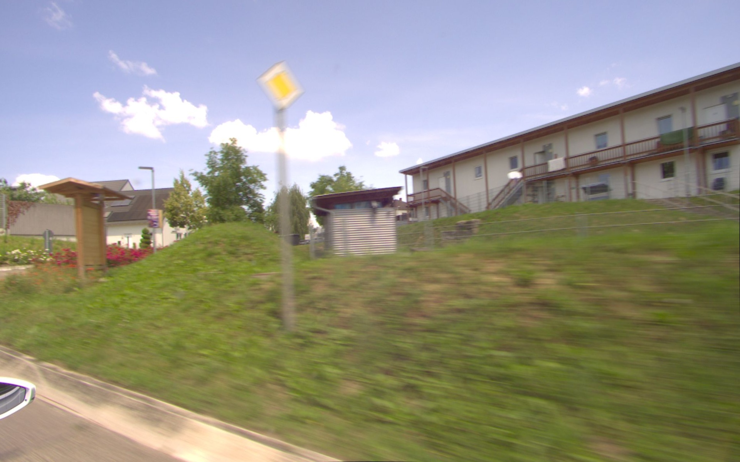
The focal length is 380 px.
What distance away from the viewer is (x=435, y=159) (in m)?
38.3

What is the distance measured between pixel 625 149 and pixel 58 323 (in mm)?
29666

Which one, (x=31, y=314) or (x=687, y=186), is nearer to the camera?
(x=31, y=314)

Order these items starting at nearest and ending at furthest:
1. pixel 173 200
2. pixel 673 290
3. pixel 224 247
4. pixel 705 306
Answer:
1. pixel 705 306
2. pixel 673 290
3. pixel 224 247
4. pixel 173 200

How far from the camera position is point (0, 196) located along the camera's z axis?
96.8 feet

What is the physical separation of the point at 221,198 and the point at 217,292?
19160 millimetres

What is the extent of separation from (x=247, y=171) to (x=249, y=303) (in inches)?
824

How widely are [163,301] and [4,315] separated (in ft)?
7.48

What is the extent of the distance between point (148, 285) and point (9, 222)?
33235 millimetres

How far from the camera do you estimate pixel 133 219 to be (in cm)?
4898

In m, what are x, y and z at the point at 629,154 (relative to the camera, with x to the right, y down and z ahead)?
(17.76, -5.54, 25.93)

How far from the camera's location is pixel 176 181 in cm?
3897

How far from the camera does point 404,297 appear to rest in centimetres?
413

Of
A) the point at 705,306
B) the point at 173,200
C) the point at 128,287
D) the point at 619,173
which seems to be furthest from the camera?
the point at 173,200

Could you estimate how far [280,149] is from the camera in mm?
4282

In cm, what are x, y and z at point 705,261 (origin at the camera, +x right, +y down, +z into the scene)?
(293, 19, 331)

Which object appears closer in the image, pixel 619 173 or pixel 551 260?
pixel 551 260

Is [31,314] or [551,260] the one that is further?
[31,314]

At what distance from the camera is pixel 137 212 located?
49.3 meters

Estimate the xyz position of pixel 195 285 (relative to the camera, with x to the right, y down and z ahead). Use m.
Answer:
(-3.04, 0.80, 6.58)

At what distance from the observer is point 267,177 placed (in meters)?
26.7

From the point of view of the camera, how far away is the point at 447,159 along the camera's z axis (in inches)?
1466

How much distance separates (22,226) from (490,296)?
39.7m
